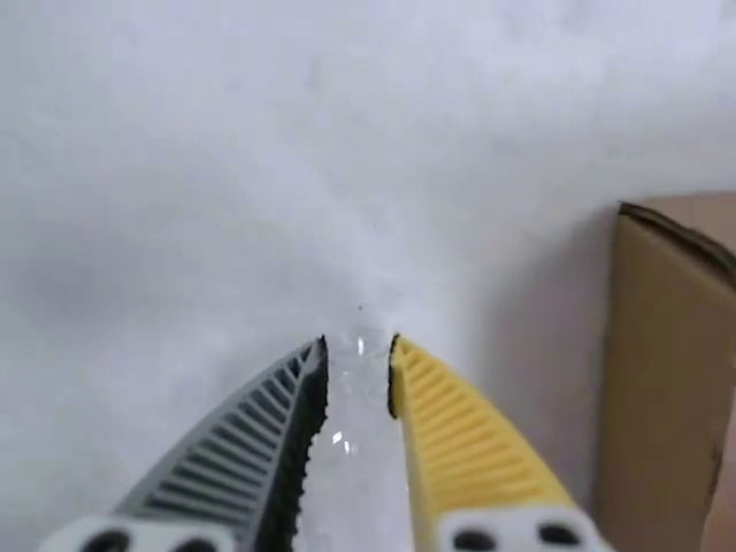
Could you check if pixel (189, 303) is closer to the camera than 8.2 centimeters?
No
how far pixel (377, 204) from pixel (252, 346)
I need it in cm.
5.1
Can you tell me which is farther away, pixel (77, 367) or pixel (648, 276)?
pixel (77, 367)
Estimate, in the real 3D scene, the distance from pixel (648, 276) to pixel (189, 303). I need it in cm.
11.0
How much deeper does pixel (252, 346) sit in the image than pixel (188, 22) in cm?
2.7
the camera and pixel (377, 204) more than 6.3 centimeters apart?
Yes
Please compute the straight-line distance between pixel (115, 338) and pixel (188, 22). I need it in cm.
8.1
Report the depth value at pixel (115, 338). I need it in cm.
13.9
